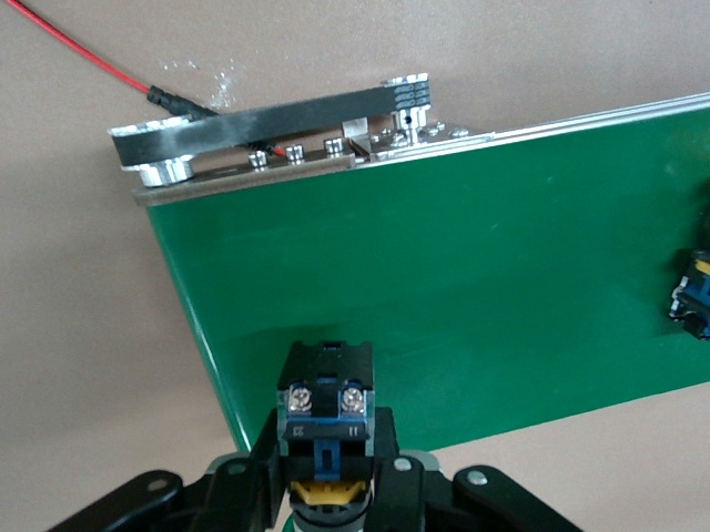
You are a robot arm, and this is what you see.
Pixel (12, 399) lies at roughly 24.5 centimeters from the camera.
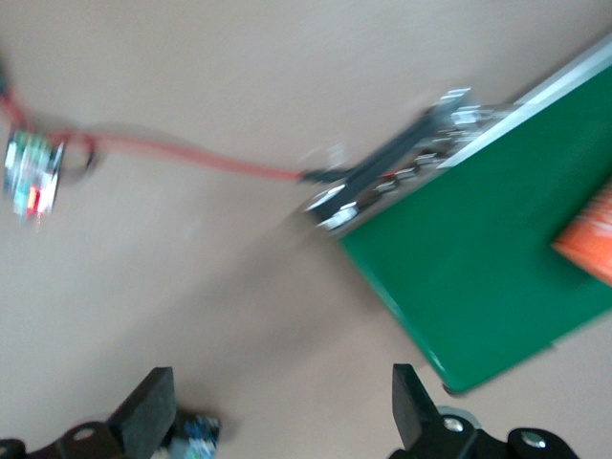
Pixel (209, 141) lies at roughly 27.6 centimeters from the camera.
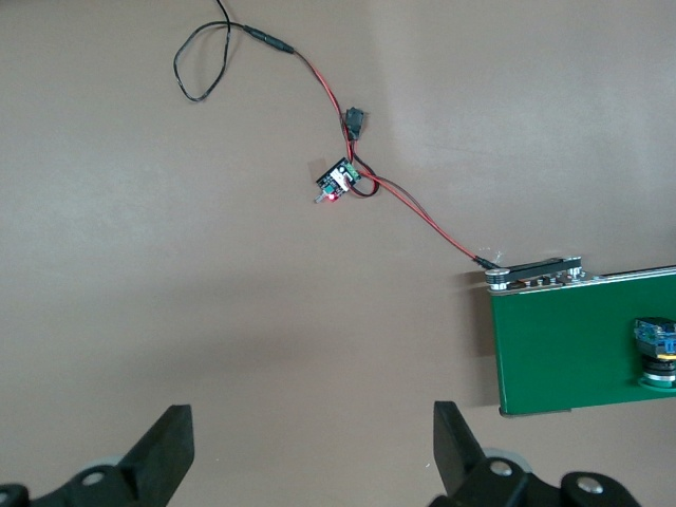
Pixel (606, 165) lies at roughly 51.2 centimeters from the camera.
